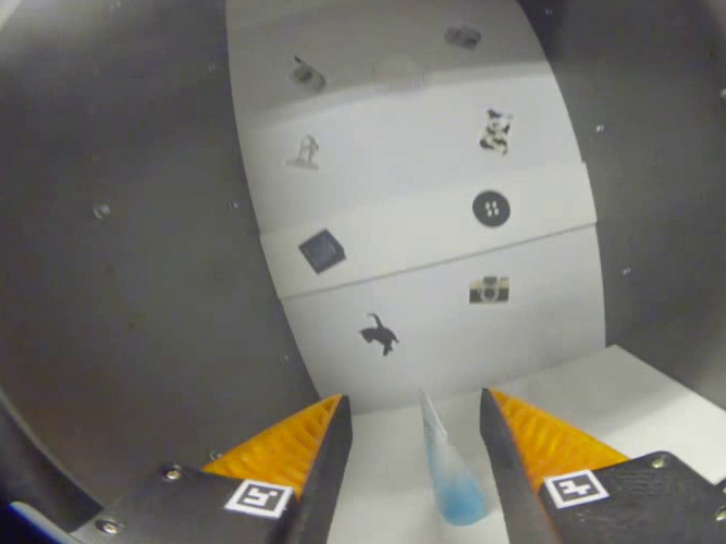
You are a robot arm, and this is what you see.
1. does the surface at (415, 93) exceed 0.15 m in distance from the camera
A) No
B) Yes
B)
2. From the camera's point of view, which is nearer: the white cabinet floor at pixel (635, 407) or the white back panel at pixel (417, 178)?
A) the white back panel
B) the white cabinet floor
B)
3. In three-dimensional space, how far apart are the white cabinet floor at pixel (635, 407) and the round black button at pixel (491, 208)?
A) 0.262 m
B) 0.400 m
A)
4. What distance separates the round black button at pixel (491, 208) from the camera?
A) 0.695 m
B) 0.333 m
B)
5. Which is further off, the surface at (168, 311) or the surface at (332, 63)?
A) the surface at (332, 63)
B) the surface at (168, 311)
A)
6. Is the dark square at pixel (321, 251) less than 0.2 m from the camera?
A) No
B) Yes
A)
